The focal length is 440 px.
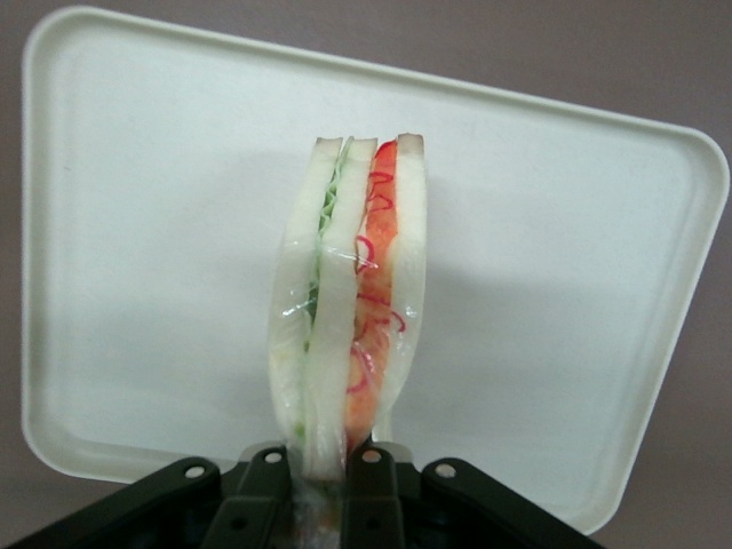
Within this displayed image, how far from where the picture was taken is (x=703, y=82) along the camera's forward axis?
0.242 meters

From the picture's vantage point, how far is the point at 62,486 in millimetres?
287

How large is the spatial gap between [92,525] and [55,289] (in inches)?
8.36

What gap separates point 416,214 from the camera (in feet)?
0.476

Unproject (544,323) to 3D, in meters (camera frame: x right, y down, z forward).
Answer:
(0.107, 0.026, 0.270)

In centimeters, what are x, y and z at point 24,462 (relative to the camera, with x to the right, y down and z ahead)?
(-22.0, 11.6, 28.2)

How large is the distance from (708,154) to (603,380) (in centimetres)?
14.4

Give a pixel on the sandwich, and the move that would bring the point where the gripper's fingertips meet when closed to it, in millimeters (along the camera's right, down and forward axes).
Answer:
(349,301), offset (6, -46, -34)

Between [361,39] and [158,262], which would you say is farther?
[158,262]

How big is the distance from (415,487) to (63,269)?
244 millimetres

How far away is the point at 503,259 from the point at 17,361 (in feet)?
0.980

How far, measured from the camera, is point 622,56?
23.8 cm

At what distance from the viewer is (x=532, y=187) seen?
0.826 feet

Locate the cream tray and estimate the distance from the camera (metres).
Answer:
[549,297], 0.267 metres

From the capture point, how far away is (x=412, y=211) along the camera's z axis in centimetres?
14.6

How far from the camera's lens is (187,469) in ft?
0.358

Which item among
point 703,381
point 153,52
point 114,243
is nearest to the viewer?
point 153,52

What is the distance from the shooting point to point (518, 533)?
0.290 feet
